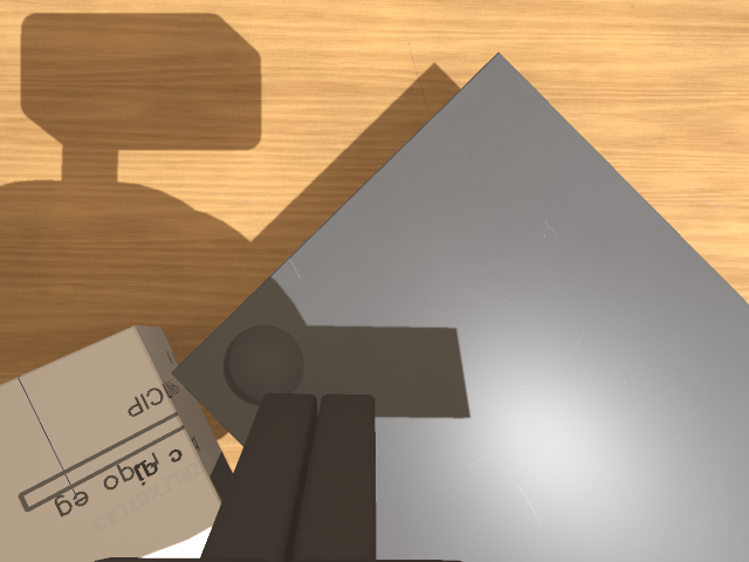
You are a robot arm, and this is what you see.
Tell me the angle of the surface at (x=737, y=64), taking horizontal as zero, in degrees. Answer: About 0°
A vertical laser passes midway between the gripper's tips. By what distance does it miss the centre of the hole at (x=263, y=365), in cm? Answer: About 1.8 cm
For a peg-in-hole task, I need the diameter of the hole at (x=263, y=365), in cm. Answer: About 2.1 cm
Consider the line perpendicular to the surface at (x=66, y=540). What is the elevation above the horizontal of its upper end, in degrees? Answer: About 75°
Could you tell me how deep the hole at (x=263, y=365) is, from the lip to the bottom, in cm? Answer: About 0.5 cm
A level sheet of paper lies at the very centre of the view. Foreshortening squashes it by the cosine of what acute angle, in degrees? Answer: About 1°
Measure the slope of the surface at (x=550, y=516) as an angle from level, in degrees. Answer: About 0°
